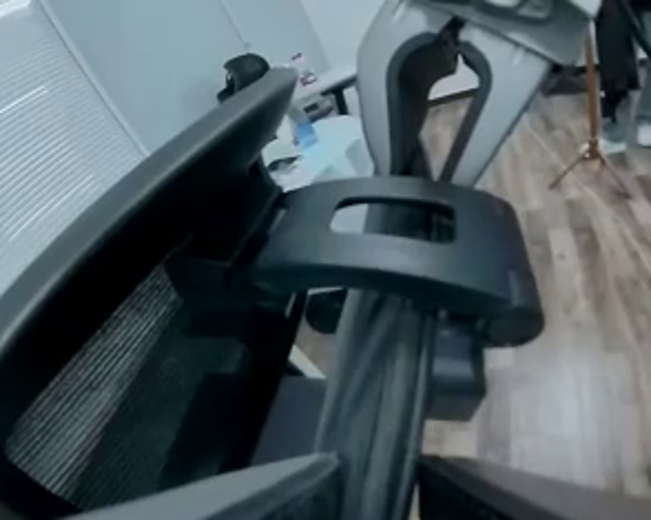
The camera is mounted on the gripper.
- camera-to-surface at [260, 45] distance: 2.32 metres
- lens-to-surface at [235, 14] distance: 2.12 metres
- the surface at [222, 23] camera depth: 2.00 metres
